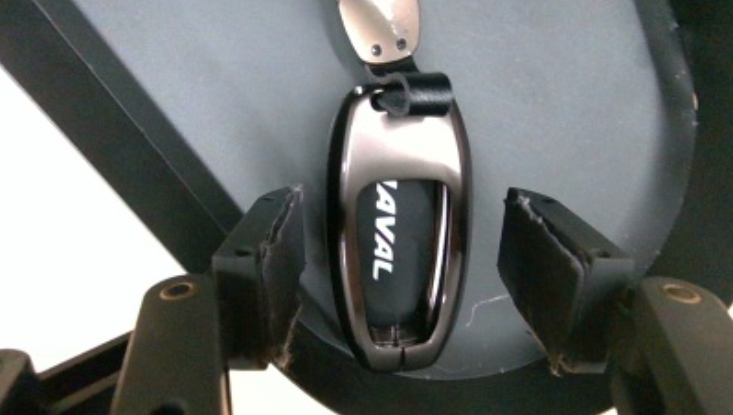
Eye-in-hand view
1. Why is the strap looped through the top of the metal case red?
It isn't red; it's black.
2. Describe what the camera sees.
A shiny, dark metallic key fob case lies on a grey surface with a black border, with a short strap and a metal piece attached at its top. Two black gripper fingers with worn pads sit on either side of it. A bright white area shows at the lower left.
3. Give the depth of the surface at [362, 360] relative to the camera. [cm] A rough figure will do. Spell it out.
twelve centimetres
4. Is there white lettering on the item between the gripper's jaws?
Yes, white letters are printed on its dark middle section.
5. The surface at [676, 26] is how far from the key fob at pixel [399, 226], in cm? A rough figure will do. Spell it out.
ten centimetres
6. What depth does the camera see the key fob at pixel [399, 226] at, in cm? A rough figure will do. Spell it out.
twelve centimetres
